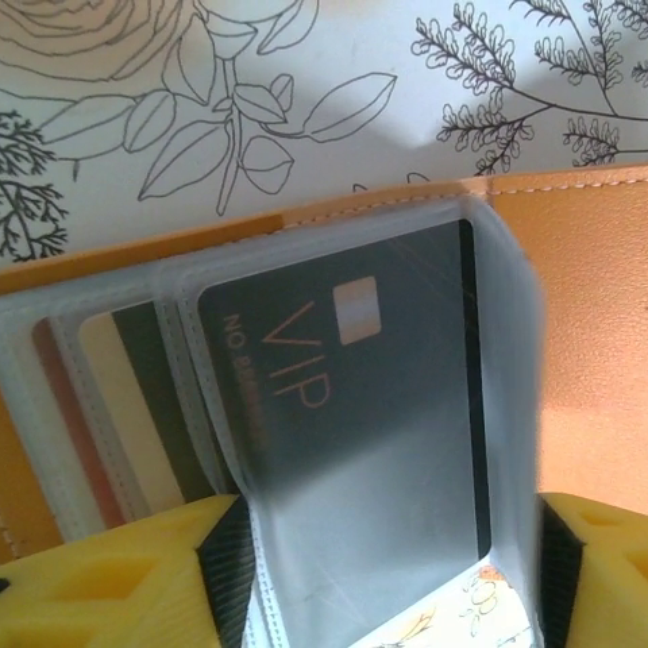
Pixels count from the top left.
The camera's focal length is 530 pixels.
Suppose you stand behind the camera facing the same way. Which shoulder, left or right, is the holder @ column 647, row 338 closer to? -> right
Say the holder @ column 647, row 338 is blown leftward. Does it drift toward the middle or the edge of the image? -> the middle
